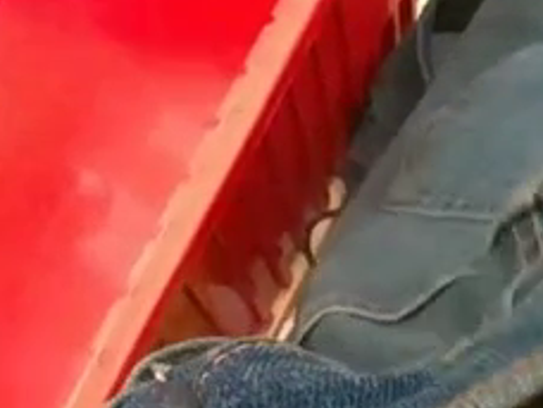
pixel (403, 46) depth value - 56.7 centimeters
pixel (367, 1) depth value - 49.0 centimeters
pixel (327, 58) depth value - 45.7 centimeters
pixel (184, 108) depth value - 63.4 centimeters
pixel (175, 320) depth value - 37.1 centimeters
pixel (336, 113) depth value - 51.2 centimeters
